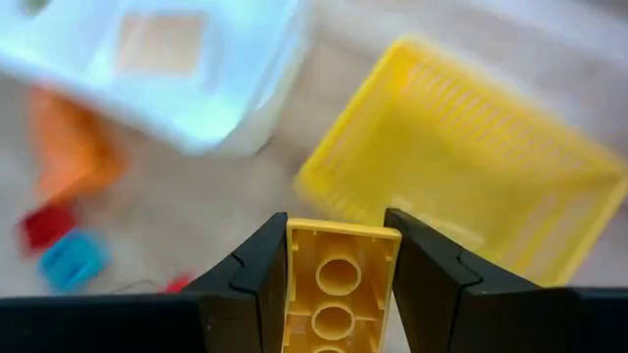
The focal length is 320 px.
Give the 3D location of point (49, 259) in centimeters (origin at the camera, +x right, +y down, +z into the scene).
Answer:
(-20.1, 6.5, 24.4)

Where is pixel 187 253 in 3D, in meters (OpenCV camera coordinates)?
(-0.098, 0.062, 0.254)

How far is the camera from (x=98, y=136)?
259 millimetres

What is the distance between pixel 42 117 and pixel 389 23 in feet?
0.936

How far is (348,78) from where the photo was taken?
0.838 ft

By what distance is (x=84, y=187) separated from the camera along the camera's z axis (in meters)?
0.253

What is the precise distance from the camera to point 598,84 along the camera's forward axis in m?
0.234

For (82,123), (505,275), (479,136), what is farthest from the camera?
(82,123)

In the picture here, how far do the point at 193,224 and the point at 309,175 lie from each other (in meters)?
0.118

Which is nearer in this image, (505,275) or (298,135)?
(505,275)

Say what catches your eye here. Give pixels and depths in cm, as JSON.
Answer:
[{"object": "yellow block", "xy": [335, 287], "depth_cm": 8.9}]

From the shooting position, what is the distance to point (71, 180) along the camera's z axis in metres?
0.241

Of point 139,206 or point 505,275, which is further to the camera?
point 139,206

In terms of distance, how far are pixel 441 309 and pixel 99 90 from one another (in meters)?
0.287

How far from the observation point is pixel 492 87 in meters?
0.188

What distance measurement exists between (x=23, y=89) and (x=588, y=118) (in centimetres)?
46.9

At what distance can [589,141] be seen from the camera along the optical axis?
22.9cm

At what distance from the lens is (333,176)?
0.222 meters
